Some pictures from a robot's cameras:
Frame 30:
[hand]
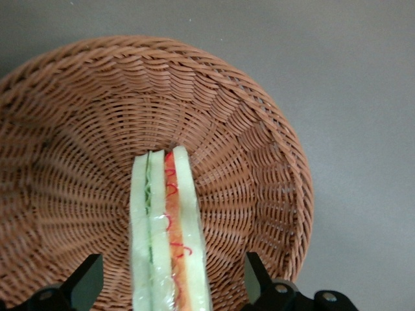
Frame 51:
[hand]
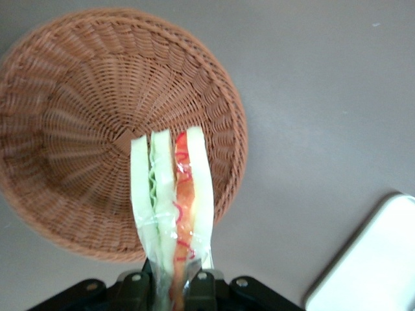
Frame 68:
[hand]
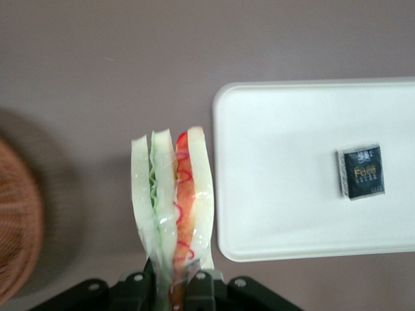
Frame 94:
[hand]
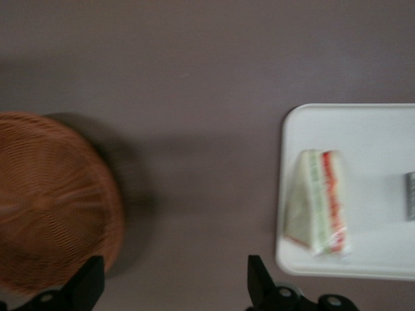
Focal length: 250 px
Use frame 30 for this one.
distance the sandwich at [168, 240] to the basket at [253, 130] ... 11 cm
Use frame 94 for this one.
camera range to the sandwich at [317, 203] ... 37 cm
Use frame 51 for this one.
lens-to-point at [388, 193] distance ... 40 cm
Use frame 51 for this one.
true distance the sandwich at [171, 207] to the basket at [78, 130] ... 25 cm
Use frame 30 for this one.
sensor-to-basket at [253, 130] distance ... 22 cm
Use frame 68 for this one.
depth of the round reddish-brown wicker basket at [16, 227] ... 36 cm
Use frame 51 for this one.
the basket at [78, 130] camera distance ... 32 cm
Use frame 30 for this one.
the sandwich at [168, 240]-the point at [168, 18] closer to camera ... The sandwich at [168, 240]
